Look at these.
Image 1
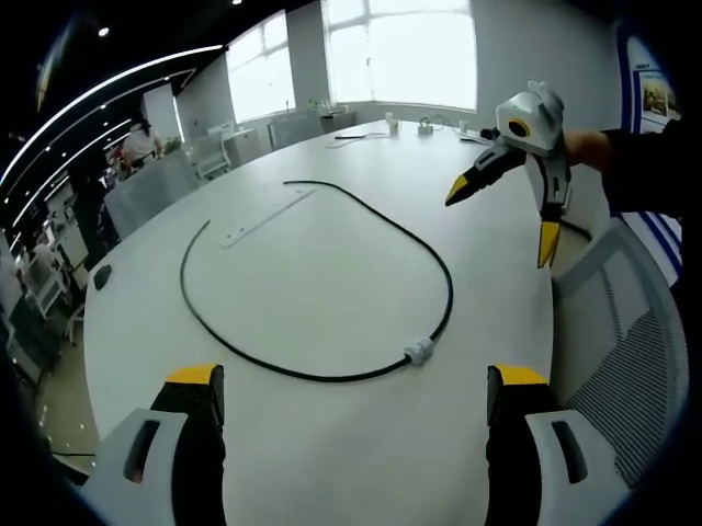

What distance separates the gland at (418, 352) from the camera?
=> Approx. 226 mm.
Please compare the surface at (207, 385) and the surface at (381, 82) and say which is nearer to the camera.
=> The surface at (207, 385).
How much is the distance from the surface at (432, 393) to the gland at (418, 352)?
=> Approx. 49 mm.
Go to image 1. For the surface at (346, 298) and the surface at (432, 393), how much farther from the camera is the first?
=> Approx. 109 mm.
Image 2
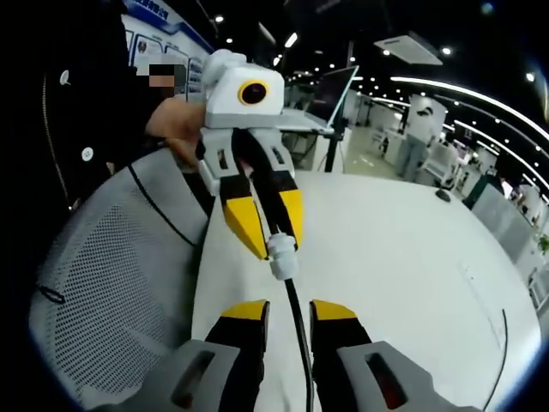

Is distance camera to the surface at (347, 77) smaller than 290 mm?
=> No.
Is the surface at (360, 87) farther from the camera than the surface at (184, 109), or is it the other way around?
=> The surface at (360, 87).
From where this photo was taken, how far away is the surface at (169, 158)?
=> Approx. 269 mm.
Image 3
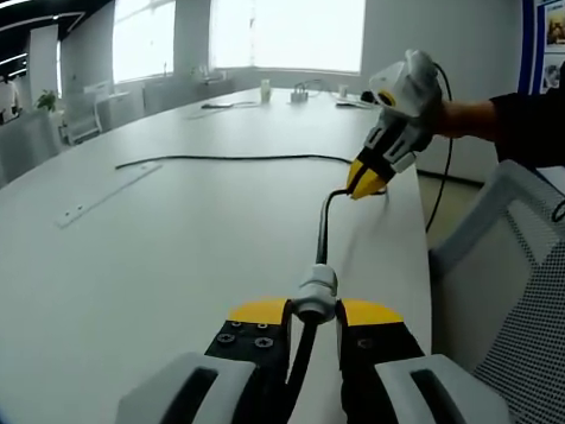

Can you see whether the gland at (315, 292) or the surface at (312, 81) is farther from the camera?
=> The surface at (312, 81).
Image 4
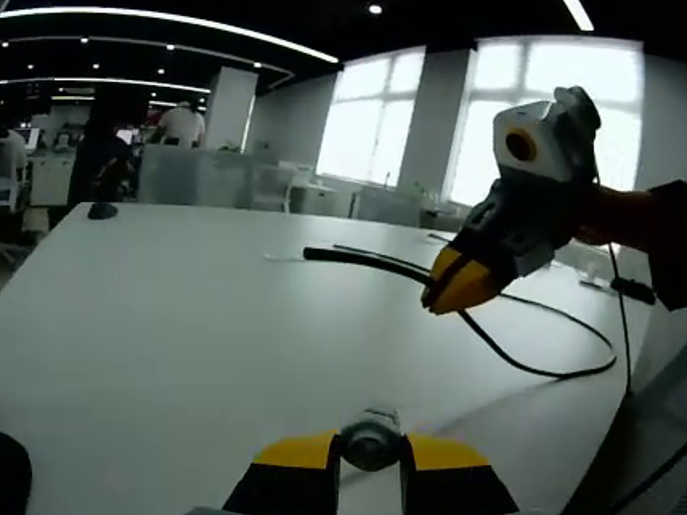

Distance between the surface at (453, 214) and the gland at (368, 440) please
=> Approx. 3116 mm.
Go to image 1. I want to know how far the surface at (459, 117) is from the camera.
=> Approx. 1864 mm.
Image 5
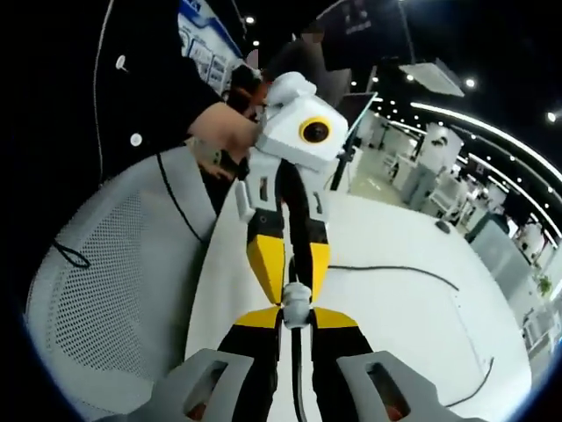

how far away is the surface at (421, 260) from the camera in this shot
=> Approx. 434 mm.
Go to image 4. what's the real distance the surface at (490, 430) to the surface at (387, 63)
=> Approx. 4785 mm.
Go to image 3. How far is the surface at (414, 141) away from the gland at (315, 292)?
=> Approx. 243 mm.
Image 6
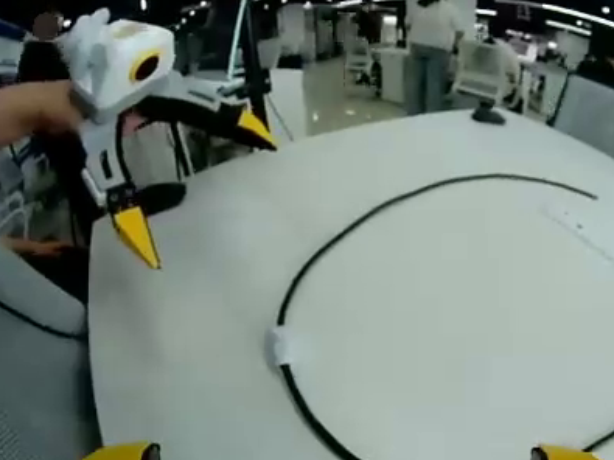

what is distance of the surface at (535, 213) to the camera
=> Approx. 386 mm.
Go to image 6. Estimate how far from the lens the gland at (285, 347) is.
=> Approx. 246 mm.
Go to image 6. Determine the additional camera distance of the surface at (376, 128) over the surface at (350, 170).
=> Approx. 193 mm.
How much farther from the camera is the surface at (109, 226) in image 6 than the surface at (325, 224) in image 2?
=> 87 mm.
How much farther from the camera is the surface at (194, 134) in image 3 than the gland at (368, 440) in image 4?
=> 676 mm.
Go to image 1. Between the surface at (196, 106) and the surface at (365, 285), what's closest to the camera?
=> The surface at (365, 285).
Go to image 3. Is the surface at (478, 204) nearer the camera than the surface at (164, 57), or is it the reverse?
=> The surface at (478, 204).
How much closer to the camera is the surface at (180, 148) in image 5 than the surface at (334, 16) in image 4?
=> 3418 mm.
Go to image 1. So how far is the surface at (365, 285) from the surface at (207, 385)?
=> Approx. 266 mm.
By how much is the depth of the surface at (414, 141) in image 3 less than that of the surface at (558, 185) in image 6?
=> 195 mm.
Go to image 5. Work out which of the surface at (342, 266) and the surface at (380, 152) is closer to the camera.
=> The surface at (342, 266).
